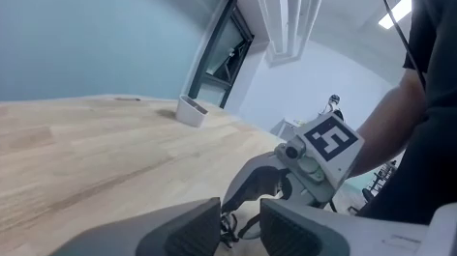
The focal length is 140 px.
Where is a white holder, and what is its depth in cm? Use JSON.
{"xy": [192, 110], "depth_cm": 55.7}
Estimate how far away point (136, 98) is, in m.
0.587
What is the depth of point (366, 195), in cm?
168.5
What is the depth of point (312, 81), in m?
2.860
